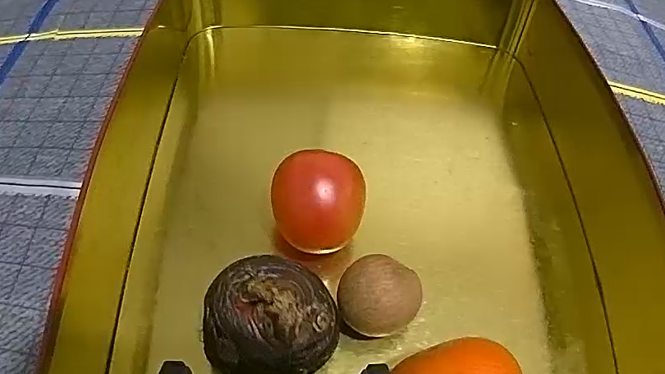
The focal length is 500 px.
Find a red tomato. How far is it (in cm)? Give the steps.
Pixel: (318, 198)
Endpoints: (317, 149), (317, 256)
Size in pixels = 256 − 149 = 107 px
Physical size ≈ 3.5 cm
Depth = focal length × physical size ÷ size in pixels = 500 × 3.5 ÷ 107 = 16.4 cm
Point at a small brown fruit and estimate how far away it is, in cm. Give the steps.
Pixel: (378, 294)
Endpoints: (337, 302), (422, 289)
Size in pixels = √((422 − 337)² + (302 − 289)²) = 86 px
Physical size ≈ 2.6 cm
Depth = focal length × physical size ÷ size in pixels = 500 × 2.6 ÷ 86 = 15.1 cm
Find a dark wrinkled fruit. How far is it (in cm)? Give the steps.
Pixel: (270, 316)
Endpoints: (202, 326), (336, 309)
Size in pixels = √((336 − 202)² + (326 − 309)²) = 135 px
Physical size ≈ 3.8 cm
Depth = focal length × physical size ÷ size in pixels = 500 × 3.8 ÷ 135 = 14.1 cm
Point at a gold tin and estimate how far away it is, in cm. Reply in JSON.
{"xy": [123, 214], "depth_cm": 16.1}
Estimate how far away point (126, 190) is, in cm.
16.2
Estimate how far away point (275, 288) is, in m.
0.137
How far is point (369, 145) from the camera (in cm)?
20.0
